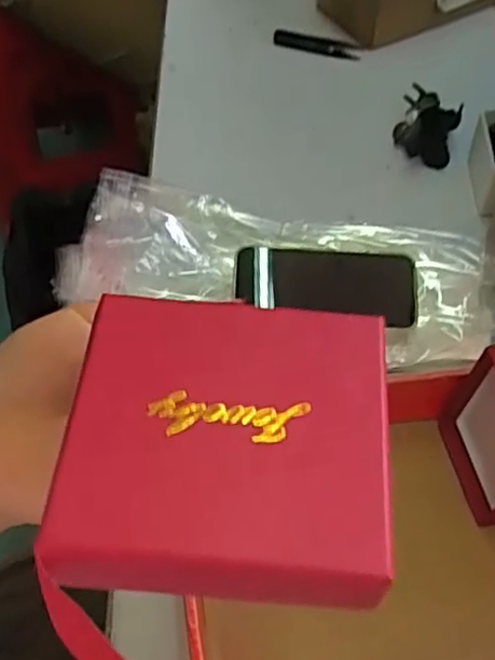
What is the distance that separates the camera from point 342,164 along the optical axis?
0.82 metres

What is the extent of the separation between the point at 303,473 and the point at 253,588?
0.108 feet

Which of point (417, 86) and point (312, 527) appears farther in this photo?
point (417, 86)

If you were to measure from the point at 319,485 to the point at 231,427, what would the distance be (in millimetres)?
29

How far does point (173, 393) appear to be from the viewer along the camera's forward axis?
190mm

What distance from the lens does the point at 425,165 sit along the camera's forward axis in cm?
75.6

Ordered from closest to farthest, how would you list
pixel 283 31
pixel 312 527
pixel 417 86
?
pixel 312 527 < pixel 417 86 < pixel 283 31

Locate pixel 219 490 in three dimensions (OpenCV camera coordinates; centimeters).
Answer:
(-0.7, 4.2, 17.2)

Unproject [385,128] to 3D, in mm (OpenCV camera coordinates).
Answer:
(147, -200, 781)

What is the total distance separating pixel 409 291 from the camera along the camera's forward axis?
58.8cm

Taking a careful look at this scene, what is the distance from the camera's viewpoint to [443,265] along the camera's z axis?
0.59 metres

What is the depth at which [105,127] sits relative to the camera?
5.187 ft

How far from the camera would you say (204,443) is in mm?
182

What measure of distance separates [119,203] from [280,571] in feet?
1.65

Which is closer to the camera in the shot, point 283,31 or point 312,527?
point 312,527

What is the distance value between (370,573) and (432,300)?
0.45 m

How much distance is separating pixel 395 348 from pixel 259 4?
573 mm

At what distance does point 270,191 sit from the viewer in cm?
88.7

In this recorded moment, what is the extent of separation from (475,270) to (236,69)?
450mm

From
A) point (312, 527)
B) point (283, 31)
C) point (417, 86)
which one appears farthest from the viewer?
point (283, 31)

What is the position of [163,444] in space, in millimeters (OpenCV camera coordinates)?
(-23, 32, 181)

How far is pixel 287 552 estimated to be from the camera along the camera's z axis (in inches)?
6.29
